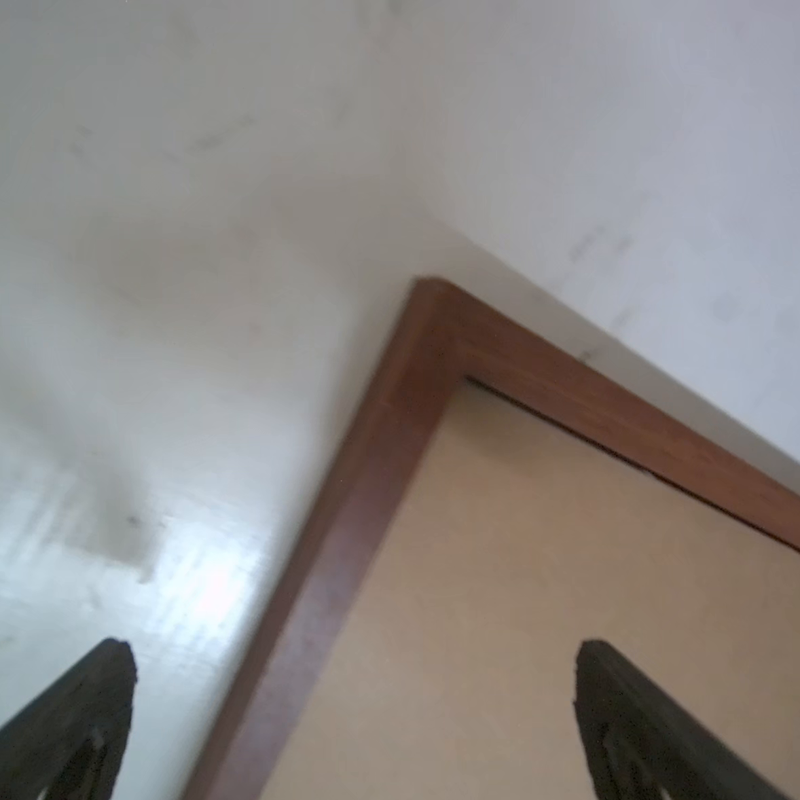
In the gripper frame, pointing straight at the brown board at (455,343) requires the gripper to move up.
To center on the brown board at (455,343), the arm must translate right.
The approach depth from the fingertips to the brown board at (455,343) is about 0.038 m.
